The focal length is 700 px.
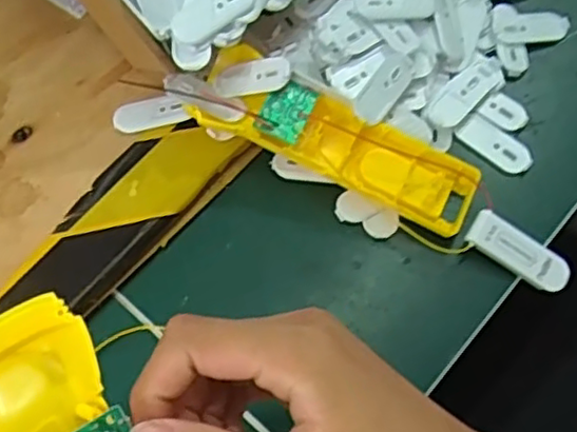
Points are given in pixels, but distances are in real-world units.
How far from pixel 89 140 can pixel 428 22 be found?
0.691 feet

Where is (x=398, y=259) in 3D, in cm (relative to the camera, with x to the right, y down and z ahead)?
(6.1, 2.4, 38.6)

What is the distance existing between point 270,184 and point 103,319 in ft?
0.388

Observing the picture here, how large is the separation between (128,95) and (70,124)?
0.124ft

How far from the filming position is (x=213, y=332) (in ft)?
0.762

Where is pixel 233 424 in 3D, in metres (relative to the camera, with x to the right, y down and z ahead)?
(-0.021, 0.081, 0.273)

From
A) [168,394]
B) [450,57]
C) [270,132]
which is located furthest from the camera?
[450,57]

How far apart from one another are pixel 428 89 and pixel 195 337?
0.781 feet

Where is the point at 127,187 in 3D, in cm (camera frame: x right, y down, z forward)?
(-9.0, -1.6, 39.1)

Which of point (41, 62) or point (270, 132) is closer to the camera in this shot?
point (270, 132)

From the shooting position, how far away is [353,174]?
1.273ft

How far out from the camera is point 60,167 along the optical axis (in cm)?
40.0

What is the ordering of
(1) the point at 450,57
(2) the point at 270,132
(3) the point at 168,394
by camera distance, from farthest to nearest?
1. (1) the point at 450,57
2. (2) the point at 270,132
3. (3) the point at 168,394

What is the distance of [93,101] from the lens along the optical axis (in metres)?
0.413

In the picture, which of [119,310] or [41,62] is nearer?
[119,310]

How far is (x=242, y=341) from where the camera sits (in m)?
0.231

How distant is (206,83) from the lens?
1.328 ft

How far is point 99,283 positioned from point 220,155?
98 millimetres

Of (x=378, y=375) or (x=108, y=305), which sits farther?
(x=108, y=305)

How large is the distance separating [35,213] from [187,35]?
13.1 cm

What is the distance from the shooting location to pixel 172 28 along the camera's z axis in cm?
35.6

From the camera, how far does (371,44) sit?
0.397 m

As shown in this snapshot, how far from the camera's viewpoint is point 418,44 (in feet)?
1.306
